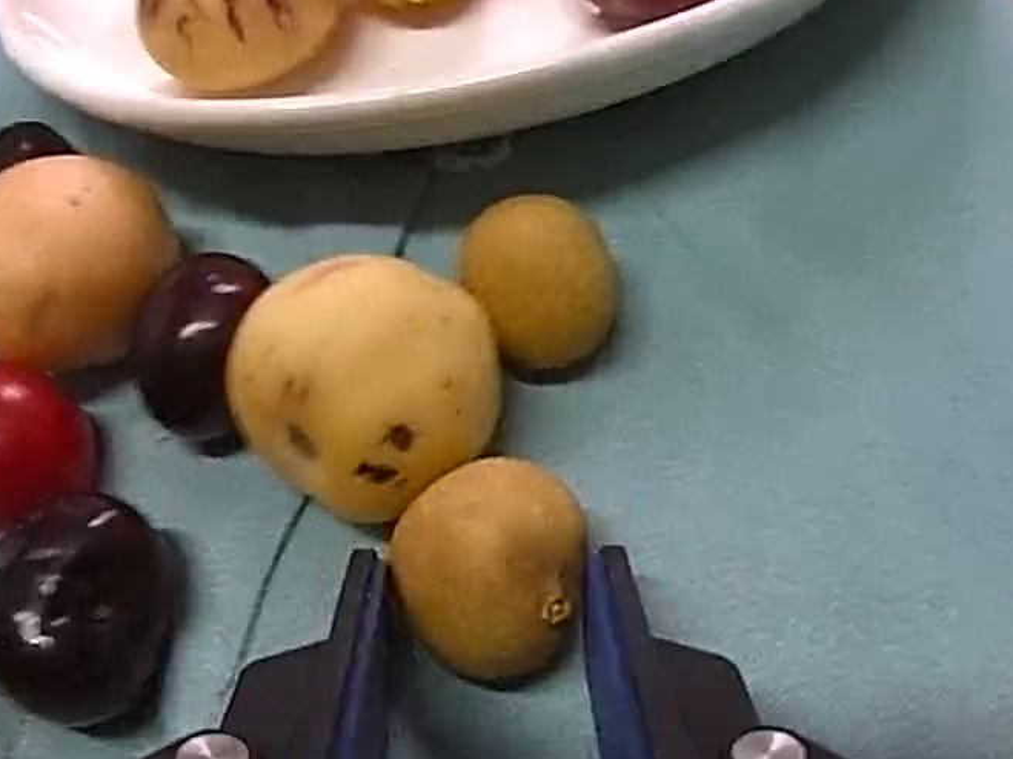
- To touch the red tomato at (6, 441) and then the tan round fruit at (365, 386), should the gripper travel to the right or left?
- right
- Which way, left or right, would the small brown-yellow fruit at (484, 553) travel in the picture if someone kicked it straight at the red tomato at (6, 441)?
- left
